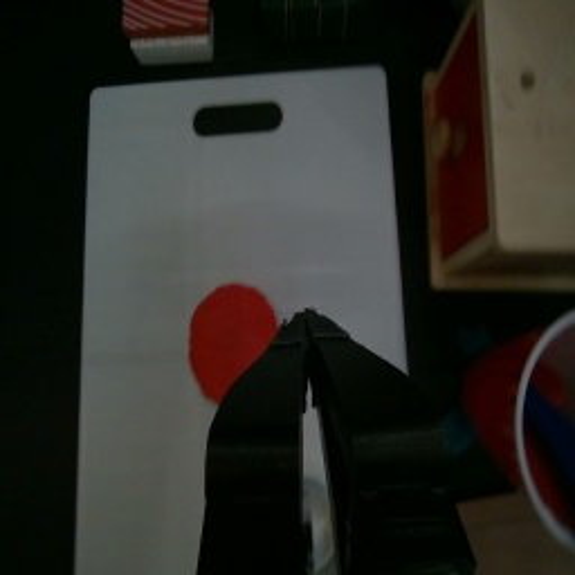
camera depth of the board at <248, 248>: 30.5 cm
the point at <367, 129> depth (from camera): 32.2 cm
the dough at <230, 342> depth (from camera): 28.9 cm
the point at <95, 171> depth from viewpoint: 31.1 cm
foreground pick, the point at <430, 477> vs the point at <479, 344>: The point at <430, 477>
the point at <315, 108> observed depth: 32.4 cm
the point at <317, 502> z-depth: 27.8 cm
